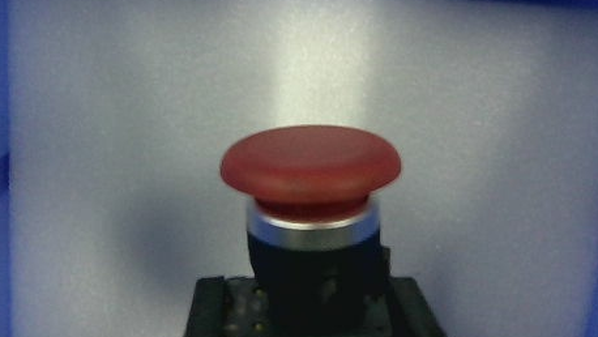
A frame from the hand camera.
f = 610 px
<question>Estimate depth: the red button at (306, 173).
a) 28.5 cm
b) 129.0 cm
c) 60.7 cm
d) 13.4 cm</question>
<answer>d) 13.4 cm</answer>
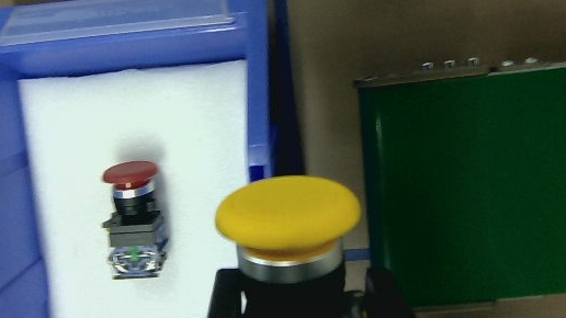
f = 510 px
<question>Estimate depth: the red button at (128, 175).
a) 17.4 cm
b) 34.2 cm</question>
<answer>b) 34.2 cm</answer>
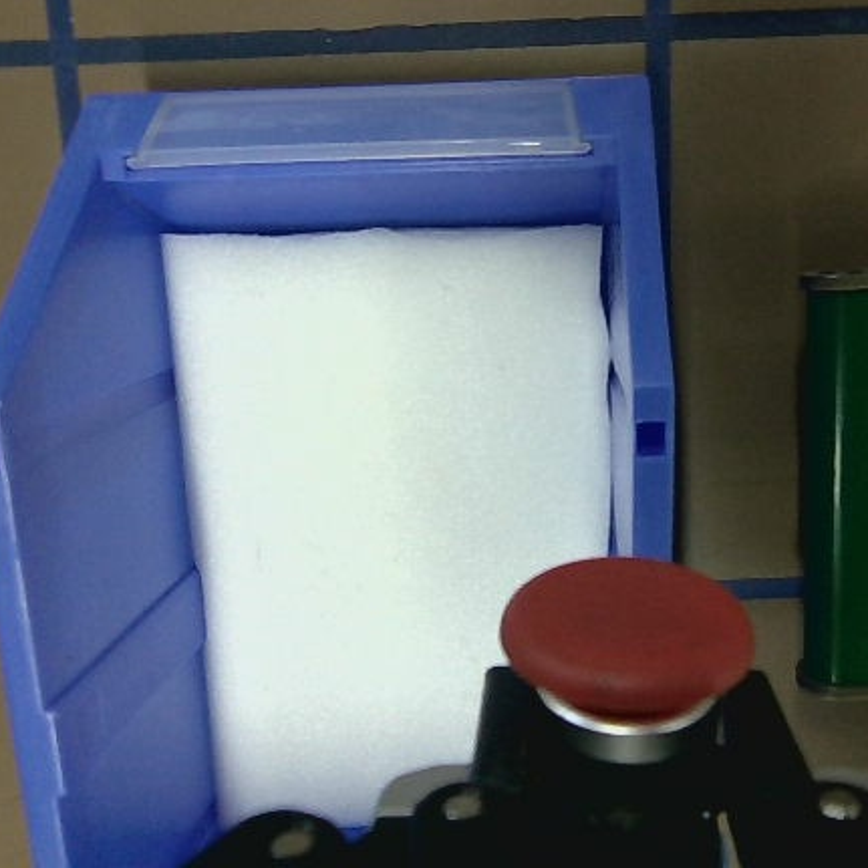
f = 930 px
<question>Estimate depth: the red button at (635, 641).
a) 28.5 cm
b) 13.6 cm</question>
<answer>b) 13.6 cm</answer>
